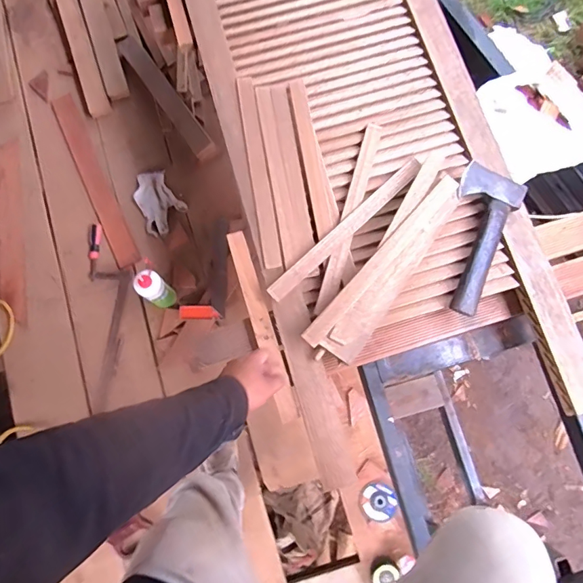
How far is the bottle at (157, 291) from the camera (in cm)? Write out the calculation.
Endpoints: (137, 272), (171, 307)
Physical size: about 12.9 cm
Size in the image = sqrt((171 - 137)^2 + (307 - 272)^2) = 49 px
Focal length: about 440 px
Distance from the camera = focal length * physical size / size in the image = 440 * 12.9 / 49 = 115.8 cm
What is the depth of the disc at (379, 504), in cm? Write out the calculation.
Endpoints: (379, 480), (379, 523)
Physical size: about 11.3 cm
Size in the image = 523 - 480 = 43 px
Distance from the camera = focal length * physical size / size in the image = 440 * 11.3 / 43 = 115.6 cm
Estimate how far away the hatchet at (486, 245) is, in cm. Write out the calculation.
Endpoints: (507, 177), (451, 309)
Physical size: about 26.0 cm
Size in the image = sqrt((507 - 451)^2 + (309 - 177)^2) = 143 px
Distance from the camera = focal length * physical size / size in the image = 440 * 26.0 / 143 = 80.0 cm
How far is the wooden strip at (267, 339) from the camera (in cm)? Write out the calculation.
Endpoints: (233, 232), (291, 421)
Physical size: about 36.1 cm
Size in the image = sqrt((291 - 233)^2 + (421 - 232)^2) = 198 px
Distance from the camera = focal length * physical size / size in the image = 440 * 36.1 / 198 = 80.2 cm
